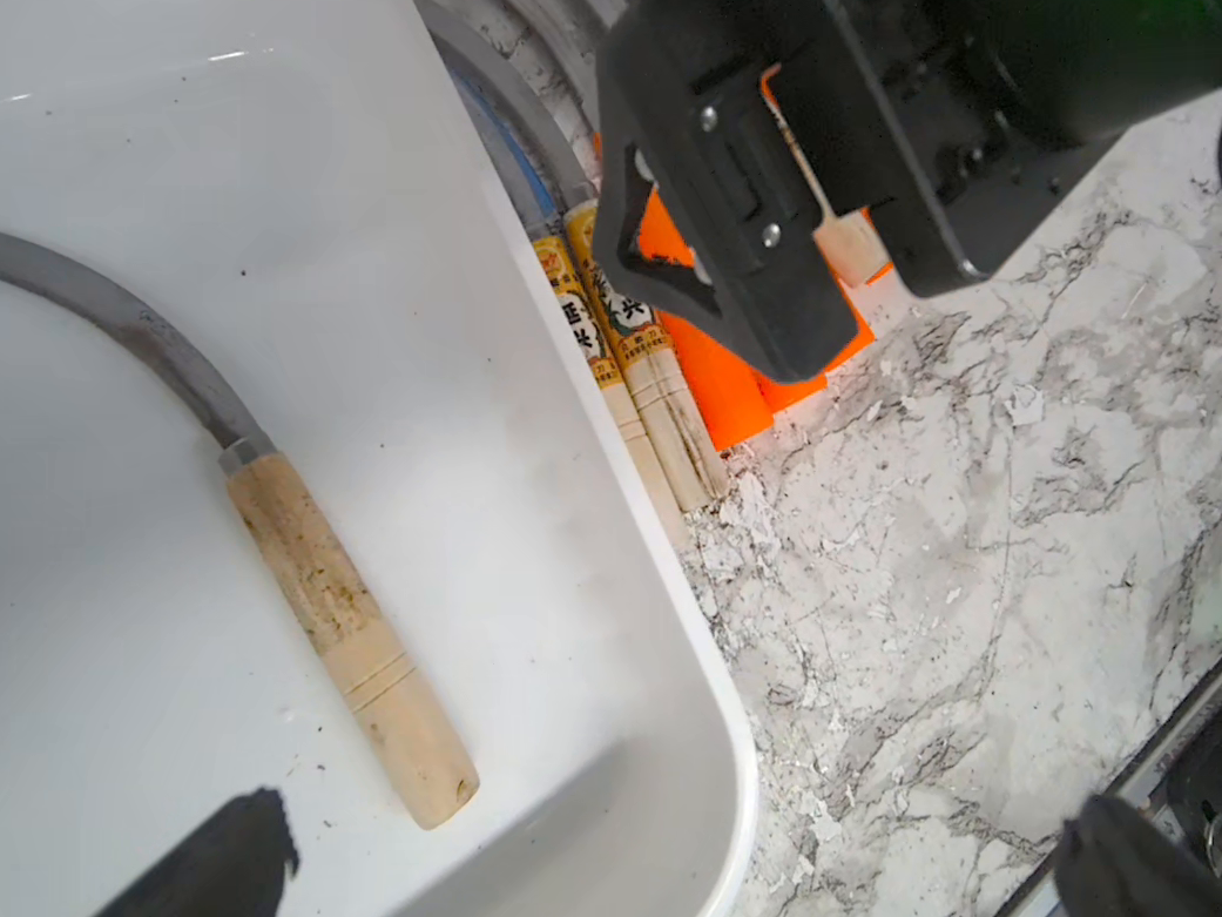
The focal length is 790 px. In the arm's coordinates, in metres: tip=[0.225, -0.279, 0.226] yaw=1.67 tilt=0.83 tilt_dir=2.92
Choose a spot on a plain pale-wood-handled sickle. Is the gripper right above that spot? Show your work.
Plain pale-wood-handled sickle: at (371, 668)
Where the gripper would land: (464, 706)
Error right in the picture ≈ -0.033 m
Error up in the picture ≈ 0.013 m
Picture right, in the arm's axes = (cos(yaw), sin(yaw)) = (cos(1.67), sin(1.67)) = (-0.099, 0.995)
Picture up, in the arm's axes = (-sin(yaw), cos(yaw)) = (-0.995, -0.099)
Move = error right * picture right + error up * picture up = -0.033 * (-0.099, 0.995) + 0.013 * (-0.995, -0.099) = (-0.010, -0.034) m
Target = tip + move = (0.225, -0.279) + (-0.010, -0.034) = (0.215, -0.313) m
Length of the move = sqrt((-0.010)^2 + (-0.034)^2) = 0.035 m
Lined up (within 0.02 m)? 0.035 >= 0.02, so no
